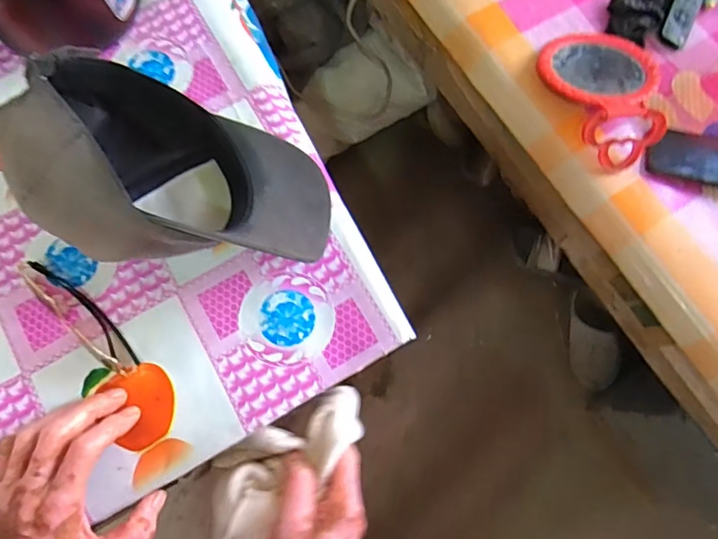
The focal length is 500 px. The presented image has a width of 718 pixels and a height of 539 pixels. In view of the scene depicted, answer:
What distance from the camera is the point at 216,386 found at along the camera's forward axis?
17.68 inches

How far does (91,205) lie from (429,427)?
1.003 metres

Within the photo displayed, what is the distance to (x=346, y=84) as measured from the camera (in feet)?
3.528

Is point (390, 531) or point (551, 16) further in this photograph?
point (390, 531)

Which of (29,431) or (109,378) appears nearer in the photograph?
(29,431)

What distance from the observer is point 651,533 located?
3.718ft

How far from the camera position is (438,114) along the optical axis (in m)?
1.270

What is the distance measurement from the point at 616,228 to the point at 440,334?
24.30 inches

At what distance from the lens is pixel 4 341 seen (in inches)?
18.32

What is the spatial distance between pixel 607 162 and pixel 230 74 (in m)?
0.482

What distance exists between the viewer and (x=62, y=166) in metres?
0.365

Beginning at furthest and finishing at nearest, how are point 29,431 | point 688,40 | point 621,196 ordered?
point 688,40 > point 621,196 > point 29,431

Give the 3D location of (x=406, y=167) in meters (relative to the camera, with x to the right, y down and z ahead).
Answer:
(0.122, -0.262, 1.282)

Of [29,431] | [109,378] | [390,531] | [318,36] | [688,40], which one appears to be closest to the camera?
[29,431]

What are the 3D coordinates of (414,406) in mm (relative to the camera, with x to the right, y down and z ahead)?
(133, 326, 1205)

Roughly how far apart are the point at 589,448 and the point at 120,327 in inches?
43.46

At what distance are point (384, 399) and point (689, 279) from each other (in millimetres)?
743

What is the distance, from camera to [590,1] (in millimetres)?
736

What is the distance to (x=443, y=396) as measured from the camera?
1.210 metres

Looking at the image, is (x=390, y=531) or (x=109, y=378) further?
(x=390, y=531)

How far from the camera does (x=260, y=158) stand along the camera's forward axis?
479mm

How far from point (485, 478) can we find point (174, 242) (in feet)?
3.475

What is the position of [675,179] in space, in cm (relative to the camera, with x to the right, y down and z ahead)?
(42.9, -12.2, 67.1)
